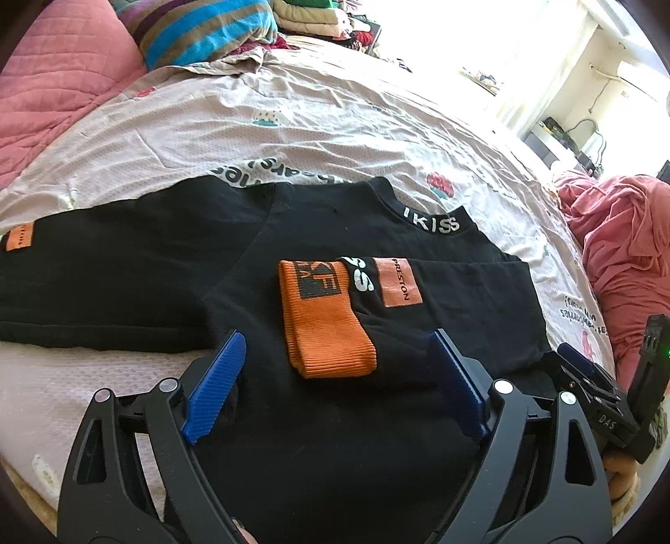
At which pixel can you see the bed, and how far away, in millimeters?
[335,126], 381 millimeters

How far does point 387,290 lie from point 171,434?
0.191m

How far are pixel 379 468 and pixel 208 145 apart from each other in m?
0.353

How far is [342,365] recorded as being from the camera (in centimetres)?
14.5

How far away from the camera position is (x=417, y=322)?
0.211 meters

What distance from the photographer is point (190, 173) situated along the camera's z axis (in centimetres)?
22.6

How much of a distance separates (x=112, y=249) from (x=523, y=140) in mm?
3484

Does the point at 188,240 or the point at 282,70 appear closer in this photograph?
the point at 188,240

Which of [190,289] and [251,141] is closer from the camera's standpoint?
[190,289]

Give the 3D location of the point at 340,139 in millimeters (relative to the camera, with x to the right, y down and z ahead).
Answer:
(8, -192, 354)

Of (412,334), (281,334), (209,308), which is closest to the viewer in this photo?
(209,308)

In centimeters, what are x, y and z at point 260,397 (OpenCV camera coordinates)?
(-4.1, 7.2, 12.5)

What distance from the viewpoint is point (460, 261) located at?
282mm

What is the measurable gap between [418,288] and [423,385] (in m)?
0.093

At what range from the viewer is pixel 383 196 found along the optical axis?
279mm

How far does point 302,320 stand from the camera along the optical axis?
0.167m

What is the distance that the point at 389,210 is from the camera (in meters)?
0.276

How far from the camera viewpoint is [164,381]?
0.065 metres
